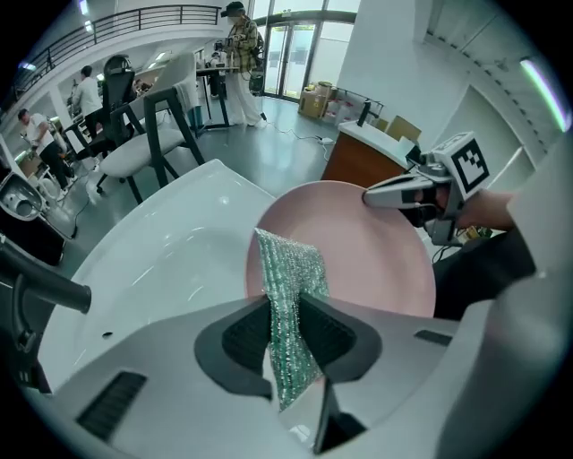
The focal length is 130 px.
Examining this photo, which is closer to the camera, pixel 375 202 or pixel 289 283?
pixel 289 283

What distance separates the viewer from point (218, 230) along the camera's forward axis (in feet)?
0.596

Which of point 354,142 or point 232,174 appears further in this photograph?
point 354,142

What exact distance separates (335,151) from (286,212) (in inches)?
29.46

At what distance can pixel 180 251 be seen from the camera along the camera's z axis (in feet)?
0.497

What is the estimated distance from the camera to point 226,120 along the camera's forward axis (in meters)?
1.347

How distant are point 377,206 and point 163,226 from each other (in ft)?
1.069

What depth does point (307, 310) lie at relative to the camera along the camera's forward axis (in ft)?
0.287

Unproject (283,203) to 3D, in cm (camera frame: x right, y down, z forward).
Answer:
(-0.2, -3.2, 16.7)

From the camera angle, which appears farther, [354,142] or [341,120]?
[341,120]

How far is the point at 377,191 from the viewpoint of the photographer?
6.72 inches

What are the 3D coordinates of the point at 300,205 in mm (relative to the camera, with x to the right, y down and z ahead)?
(21, -31, 182)

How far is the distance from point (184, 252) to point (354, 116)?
324.8 centimetres

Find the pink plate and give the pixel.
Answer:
(358, 261)

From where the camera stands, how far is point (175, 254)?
14.9 centimetres

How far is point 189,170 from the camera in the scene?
0.904m

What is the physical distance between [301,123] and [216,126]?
1.356 meters

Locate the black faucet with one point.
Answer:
[40, 290]

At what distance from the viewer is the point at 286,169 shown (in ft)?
3.556
